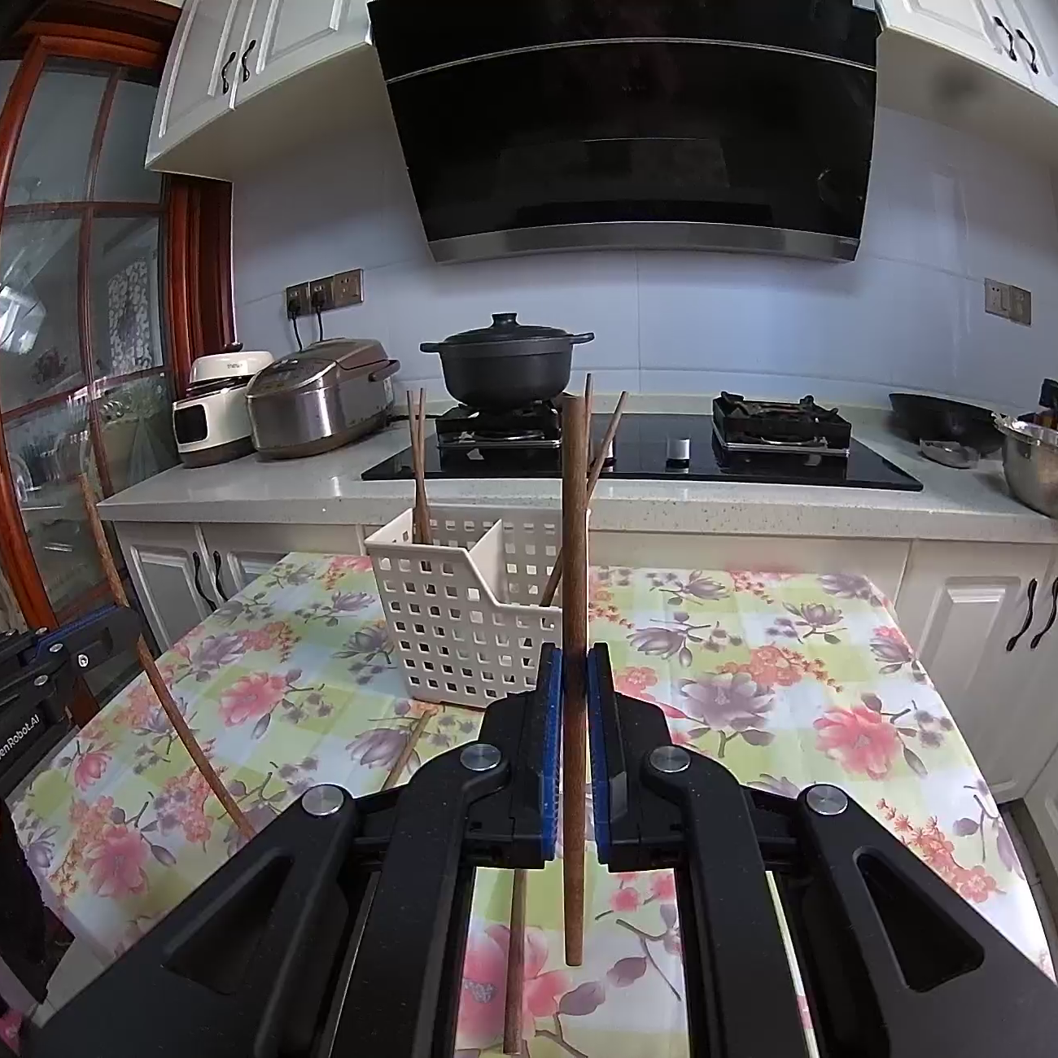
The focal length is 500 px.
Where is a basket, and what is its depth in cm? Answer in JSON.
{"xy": [467, 622], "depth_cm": 34.8}
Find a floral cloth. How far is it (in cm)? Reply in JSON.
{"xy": [793, 677], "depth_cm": 40.4}
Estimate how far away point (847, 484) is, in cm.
58.6
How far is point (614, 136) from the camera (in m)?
0.703
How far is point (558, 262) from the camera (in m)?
1.004
